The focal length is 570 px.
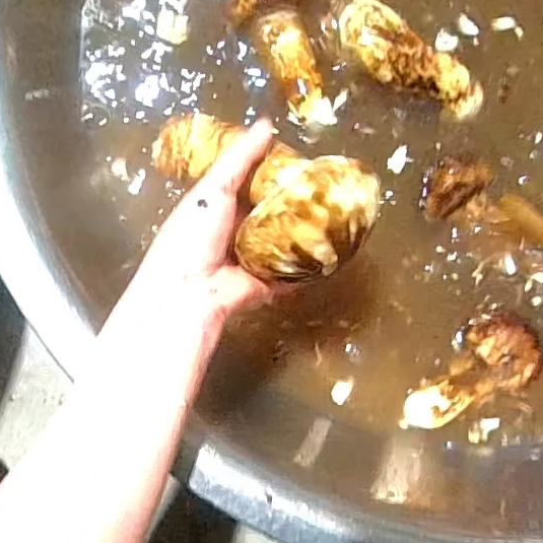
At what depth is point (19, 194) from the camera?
0.361m

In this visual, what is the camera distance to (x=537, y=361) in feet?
1.520

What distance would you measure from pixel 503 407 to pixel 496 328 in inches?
2.89

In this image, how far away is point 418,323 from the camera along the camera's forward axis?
0.478 m

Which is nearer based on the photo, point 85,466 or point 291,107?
point 85,466

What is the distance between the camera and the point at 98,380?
0.294 m

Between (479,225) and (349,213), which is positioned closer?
(349,213)

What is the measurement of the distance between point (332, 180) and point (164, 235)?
9.5 centimetres

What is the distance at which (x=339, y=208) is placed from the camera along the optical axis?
0.307 m

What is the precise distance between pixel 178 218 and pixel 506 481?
390mm

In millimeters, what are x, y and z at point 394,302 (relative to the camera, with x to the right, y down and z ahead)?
(103, 27, 477)

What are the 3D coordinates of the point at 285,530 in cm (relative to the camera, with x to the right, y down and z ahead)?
(0.9, 15.8, 34.5)

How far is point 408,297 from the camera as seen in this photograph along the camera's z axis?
0.478 metres

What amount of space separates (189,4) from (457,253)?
298 mm

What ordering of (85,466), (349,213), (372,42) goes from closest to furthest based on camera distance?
(85,466)
(349,213)
(372,42)

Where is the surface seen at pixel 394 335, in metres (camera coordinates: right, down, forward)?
(0.103, 0.054, 0.475)

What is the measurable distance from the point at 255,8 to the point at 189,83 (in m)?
0.079

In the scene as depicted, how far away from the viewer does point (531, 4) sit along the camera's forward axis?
0.491 m

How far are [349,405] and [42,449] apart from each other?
259 mm

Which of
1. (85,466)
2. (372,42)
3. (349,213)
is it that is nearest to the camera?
(85,466)

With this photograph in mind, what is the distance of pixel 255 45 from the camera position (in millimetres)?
466

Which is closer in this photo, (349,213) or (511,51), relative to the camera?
(349,213)

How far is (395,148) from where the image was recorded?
0.485 meters
